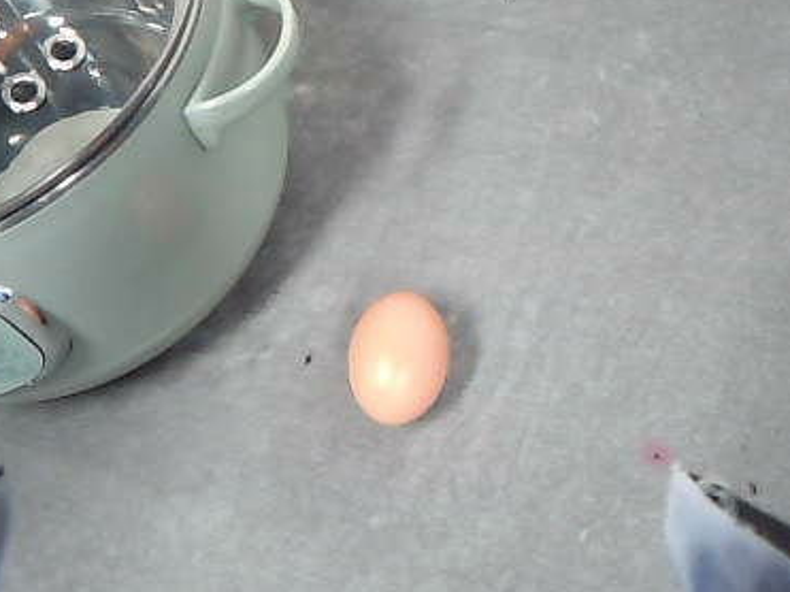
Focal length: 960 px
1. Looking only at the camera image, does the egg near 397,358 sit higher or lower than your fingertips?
Higher.
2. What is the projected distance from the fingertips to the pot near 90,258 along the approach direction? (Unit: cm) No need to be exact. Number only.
24
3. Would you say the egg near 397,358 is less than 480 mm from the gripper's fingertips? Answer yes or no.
Yes.
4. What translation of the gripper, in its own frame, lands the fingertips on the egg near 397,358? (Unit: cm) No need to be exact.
2 right / 9 down / 24 forward
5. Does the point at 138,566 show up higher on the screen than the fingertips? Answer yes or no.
No.
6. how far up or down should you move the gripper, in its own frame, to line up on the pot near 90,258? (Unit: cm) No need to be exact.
4 down
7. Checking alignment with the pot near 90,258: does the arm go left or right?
left
